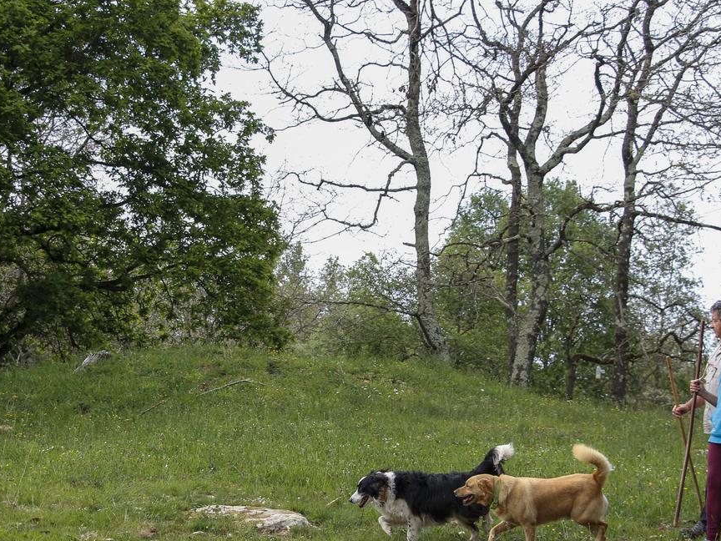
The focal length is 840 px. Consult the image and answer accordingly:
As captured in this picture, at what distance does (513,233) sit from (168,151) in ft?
34.3

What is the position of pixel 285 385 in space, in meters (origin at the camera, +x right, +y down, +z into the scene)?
(-1.62, 2.49, 18.21)

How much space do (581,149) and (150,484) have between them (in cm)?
1552

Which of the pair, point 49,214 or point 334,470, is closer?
point 334,470

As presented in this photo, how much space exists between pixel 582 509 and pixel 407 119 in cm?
1849

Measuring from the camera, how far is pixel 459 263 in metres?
28.1

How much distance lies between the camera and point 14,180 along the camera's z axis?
20.1 m

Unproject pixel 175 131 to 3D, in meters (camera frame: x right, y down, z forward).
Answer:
(-5.17, -3.89, 23.67)

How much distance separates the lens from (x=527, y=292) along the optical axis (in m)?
39.3

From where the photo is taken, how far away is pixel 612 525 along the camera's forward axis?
894 cm

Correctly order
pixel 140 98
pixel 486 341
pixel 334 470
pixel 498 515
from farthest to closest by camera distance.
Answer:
pixel 486 341
pixel 140 98
pixel 334 470
pixel 498 515

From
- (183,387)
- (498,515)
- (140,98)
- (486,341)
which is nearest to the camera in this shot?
(498,515)

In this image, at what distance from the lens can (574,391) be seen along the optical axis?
4087 centimetres

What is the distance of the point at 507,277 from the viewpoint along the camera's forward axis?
30.8m

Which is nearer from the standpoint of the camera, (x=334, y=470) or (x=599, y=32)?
(x=334, y=470)

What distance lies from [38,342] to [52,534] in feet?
66.0

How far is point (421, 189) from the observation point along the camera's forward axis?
25.2 metres

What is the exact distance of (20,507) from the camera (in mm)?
9546

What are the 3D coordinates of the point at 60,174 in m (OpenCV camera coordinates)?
(-7.30, -2.35, 20.66)

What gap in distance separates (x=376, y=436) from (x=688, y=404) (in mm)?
7112

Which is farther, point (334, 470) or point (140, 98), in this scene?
point (140, 98)

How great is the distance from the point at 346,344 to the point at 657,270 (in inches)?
626

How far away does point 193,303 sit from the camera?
82.4 feet
